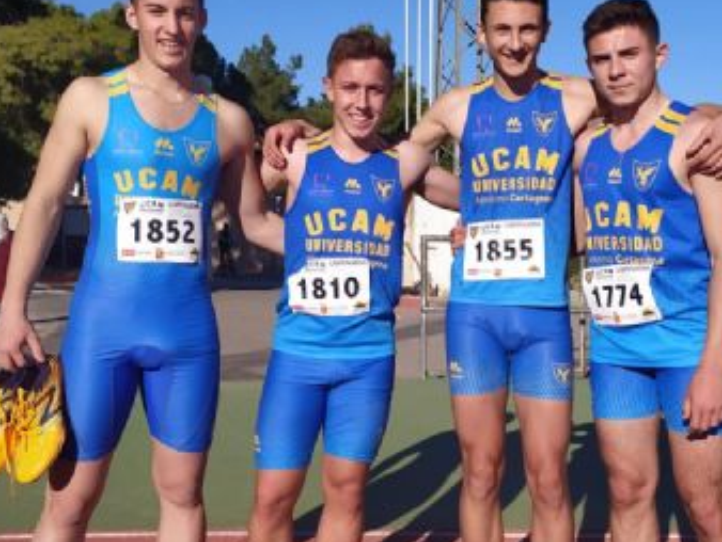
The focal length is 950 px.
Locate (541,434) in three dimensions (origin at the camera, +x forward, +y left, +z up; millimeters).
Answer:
(3312, -635, -573)

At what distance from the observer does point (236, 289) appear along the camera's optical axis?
24.7 m

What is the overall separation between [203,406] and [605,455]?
1349mm

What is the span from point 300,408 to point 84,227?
36.2 m

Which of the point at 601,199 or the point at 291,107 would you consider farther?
the point at 291,107

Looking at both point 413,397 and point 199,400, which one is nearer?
point 199,400

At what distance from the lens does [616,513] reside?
3236mm

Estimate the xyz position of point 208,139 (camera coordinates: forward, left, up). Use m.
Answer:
(3.19, 0.50, 0.43)

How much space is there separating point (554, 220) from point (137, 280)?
4.66 ft

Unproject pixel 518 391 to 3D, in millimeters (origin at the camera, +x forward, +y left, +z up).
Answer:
(3347, -557, -427)

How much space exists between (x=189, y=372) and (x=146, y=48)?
3.44 ft

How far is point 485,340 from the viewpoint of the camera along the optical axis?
335 centimetres

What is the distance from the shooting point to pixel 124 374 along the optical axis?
121 inches

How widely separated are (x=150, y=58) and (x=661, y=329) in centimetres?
187

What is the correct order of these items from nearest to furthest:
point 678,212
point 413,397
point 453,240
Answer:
point 678,212, point 453,240, point 413,397

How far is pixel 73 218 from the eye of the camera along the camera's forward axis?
37.7 meters

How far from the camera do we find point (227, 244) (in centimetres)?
3056

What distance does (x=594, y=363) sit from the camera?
124 inches

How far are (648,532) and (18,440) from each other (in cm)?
207

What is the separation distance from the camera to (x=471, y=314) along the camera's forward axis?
337 centimetres

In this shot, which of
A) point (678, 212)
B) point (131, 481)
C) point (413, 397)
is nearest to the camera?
point (678, 212)

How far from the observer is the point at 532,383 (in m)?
3.30

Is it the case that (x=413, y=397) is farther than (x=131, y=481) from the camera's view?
Yes
